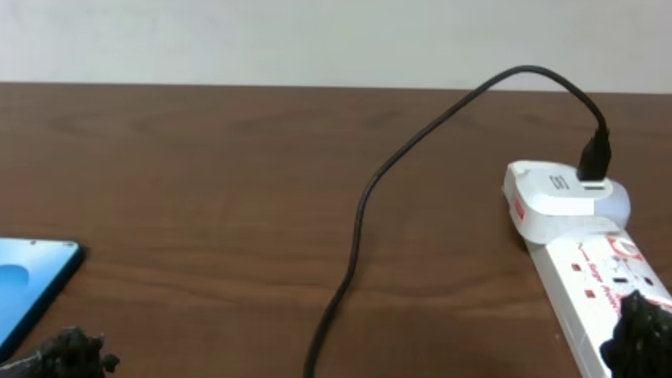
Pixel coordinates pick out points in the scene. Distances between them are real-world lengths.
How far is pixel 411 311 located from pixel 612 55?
0.430 metres

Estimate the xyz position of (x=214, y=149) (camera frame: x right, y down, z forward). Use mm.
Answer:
(-115, -38, 492)

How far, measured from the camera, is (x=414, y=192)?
43.3cm

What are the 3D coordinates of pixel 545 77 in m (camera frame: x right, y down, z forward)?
(0.247, -0.132, 0.604)

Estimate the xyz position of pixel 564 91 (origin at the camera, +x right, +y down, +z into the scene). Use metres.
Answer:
(0.272, -0.116, 0.612)

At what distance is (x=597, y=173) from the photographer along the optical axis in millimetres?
349

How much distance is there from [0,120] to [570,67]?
629mm

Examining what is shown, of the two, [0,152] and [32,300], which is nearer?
[32,300]

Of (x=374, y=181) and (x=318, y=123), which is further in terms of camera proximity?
(x=318, y=123)

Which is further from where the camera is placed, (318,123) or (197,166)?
(318,123)

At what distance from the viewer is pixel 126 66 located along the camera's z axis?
612 millimetres

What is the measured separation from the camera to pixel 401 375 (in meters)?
0.285

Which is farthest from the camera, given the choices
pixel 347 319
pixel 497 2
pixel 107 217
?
pixel 497 2

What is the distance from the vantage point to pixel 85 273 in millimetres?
351

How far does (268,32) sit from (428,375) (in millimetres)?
427

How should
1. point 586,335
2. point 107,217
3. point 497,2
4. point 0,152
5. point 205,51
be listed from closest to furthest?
point 586,335
point 107,217
point 0,152
point 497,2
point 205,51

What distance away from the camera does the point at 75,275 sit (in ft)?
1.147

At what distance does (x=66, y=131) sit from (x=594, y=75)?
0.581 metres

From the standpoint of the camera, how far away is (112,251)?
0.370 metres

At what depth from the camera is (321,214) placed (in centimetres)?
40.7

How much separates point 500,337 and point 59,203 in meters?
0.349

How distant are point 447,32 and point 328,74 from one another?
5.65 inches

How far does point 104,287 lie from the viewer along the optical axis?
34.0 centimetres
